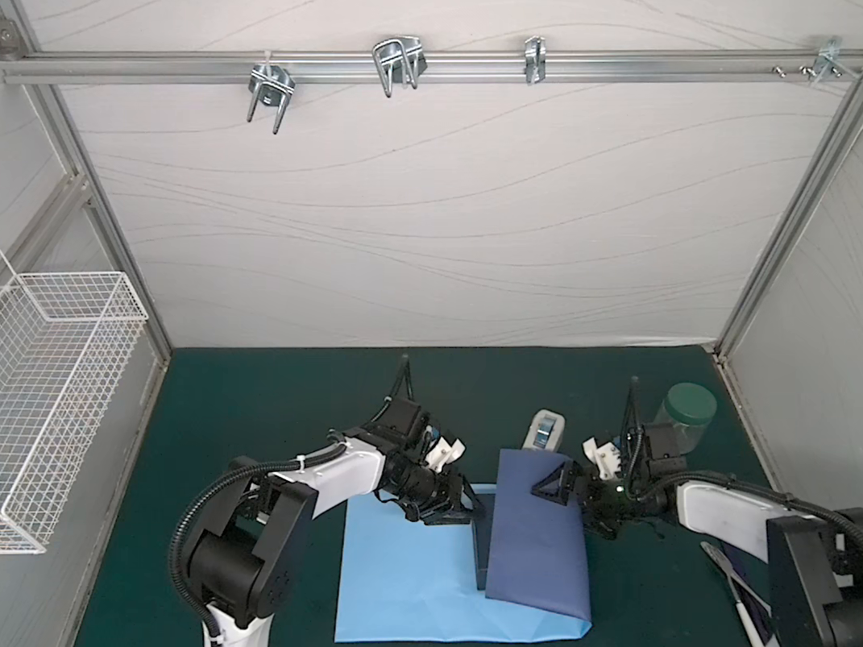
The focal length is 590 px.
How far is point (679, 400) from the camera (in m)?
1.023
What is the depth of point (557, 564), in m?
0.873
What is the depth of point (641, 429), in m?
0.794
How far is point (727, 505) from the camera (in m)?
0.619
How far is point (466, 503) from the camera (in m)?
0.906
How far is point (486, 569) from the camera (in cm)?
85.2
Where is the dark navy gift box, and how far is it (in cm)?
(482, 524), 91.3 cm
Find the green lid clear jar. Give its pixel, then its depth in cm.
(689, 408), 100.9 cm
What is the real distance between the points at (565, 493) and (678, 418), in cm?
30.4
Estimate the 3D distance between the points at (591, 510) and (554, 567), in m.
0.102
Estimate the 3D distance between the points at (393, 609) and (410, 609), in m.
0.026
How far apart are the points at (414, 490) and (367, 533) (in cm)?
17.2
